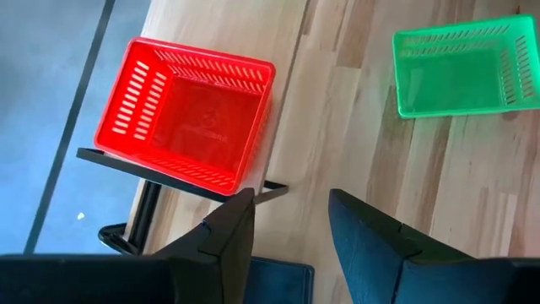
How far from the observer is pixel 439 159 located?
368mm

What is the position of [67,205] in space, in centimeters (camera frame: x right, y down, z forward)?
(-121.0, 30.1, 159.6)

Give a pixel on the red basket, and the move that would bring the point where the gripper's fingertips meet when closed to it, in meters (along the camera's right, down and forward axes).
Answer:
(186, 114), offset (-0.104, -0.063, 0.190)

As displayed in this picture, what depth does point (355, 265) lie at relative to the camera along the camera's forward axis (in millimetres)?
82

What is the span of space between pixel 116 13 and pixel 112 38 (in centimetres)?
16.7

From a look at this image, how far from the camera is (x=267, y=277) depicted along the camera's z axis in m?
0.375

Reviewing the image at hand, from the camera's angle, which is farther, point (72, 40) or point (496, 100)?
point (72, 40)

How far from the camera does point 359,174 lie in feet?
1.278

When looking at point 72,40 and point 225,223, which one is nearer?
point 225,223

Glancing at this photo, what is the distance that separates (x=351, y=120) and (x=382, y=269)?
0.357 m

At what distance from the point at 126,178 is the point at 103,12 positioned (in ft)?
3.650

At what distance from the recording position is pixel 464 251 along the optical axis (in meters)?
0.344

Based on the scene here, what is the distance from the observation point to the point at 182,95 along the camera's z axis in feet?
1.000

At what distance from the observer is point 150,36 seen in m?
0.332

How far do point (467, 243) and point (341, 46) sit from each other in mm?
326

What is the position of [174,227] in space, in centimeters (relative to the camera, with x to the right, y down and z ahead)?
(-16.0, 11.9, 44.5)

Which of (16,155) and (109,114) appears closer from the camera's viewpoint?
(109,114)

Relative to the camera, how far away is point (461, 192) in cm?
35.5
